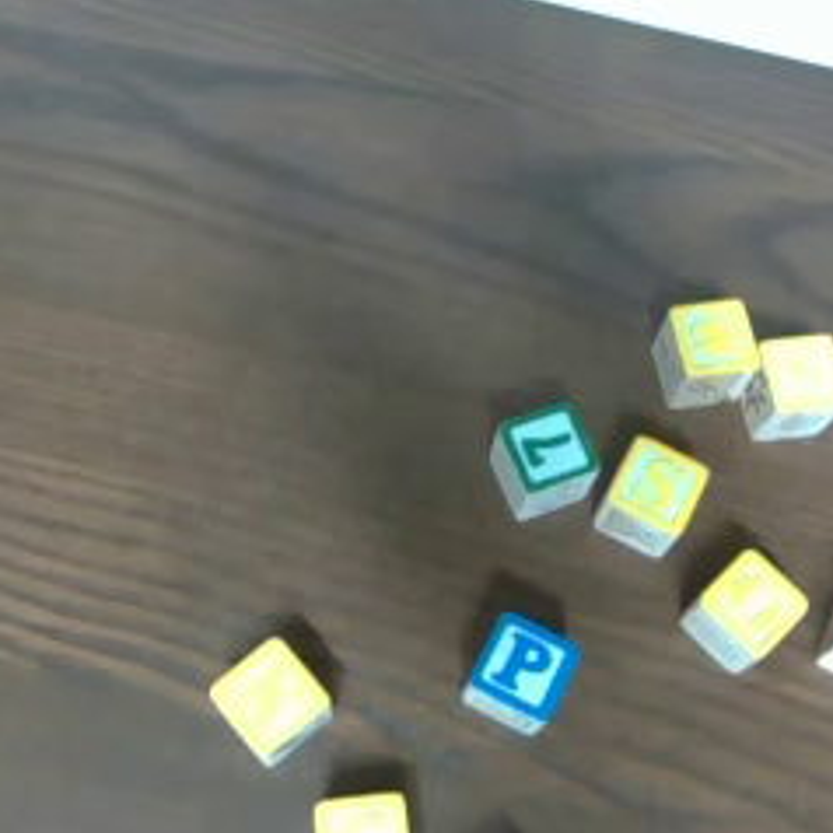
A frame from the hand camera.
If the camera pans steadily, which direction, right or left, makes the pale block at (701, 351) drop out of view soonest?
Left.
Going by the picture, should the pale block at (701, 351) be shifted right or left to make it more off-centre?
Right.
